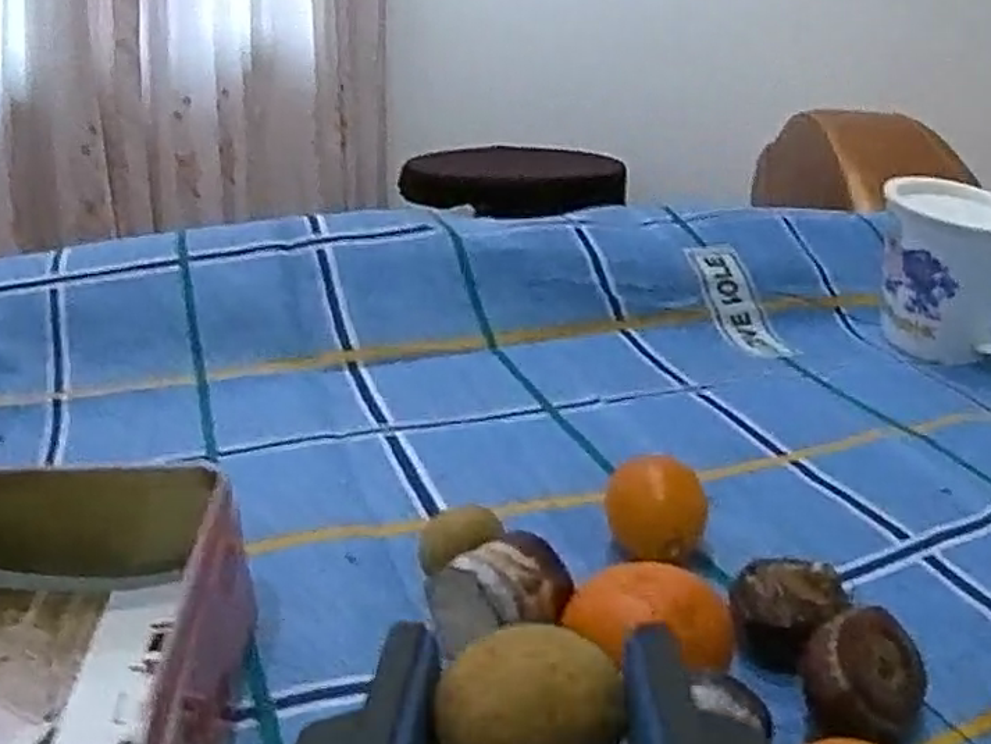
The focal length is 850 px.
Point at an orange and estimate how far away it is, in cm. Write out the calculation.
Position in the image: (627, 598)
Edge pixels: (566, 609), (730, 618)
Apparent size = √((730 − 566)² + (618 − 609)²) = 164 px
Actual size ≈ 4.4 cm
Distance = focal length × actual size ÷ apparent size = 850 × 4.4 ÷ 164 = 22.8 cm
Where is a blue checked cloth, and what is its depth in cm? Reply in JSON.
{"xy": [373, 372], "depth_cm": 42.4}
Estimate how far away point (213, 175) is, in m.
1.69
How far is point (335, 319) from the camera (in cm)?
44.0
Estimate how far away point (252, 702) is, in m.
0.22
